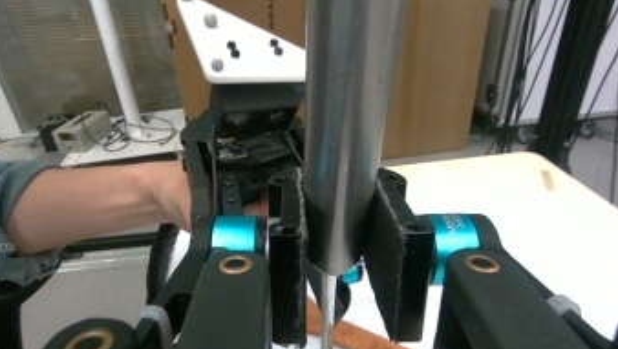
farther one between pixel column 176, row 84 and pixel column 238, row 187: Pixel column 176, row 84.
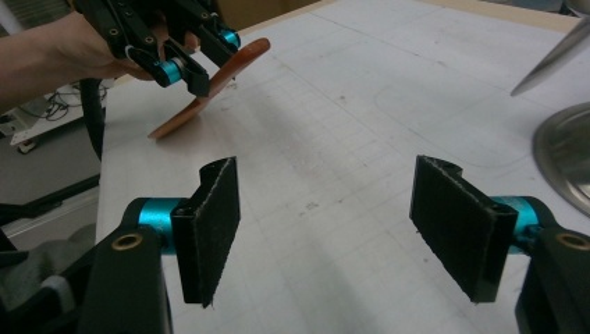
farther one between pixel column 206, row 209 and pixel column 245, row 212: Pixel column 245, row 212.
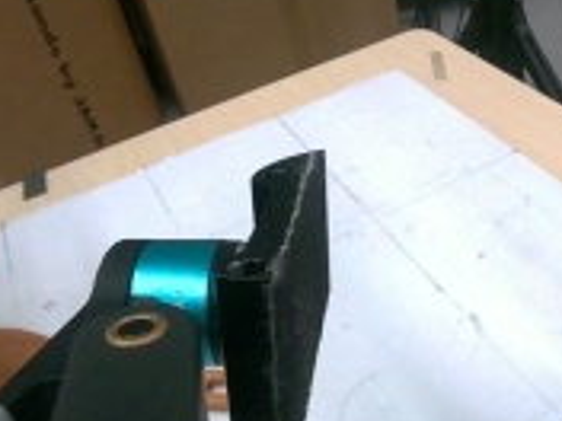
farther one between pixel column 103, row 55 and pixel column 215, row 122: Pixel column 103, row 55.
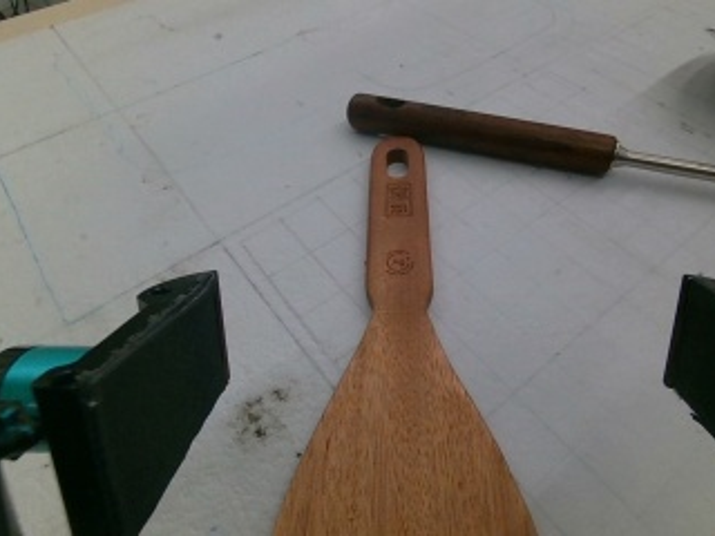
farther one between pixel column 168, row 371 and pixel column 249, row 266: Pixel column 249, row 266.
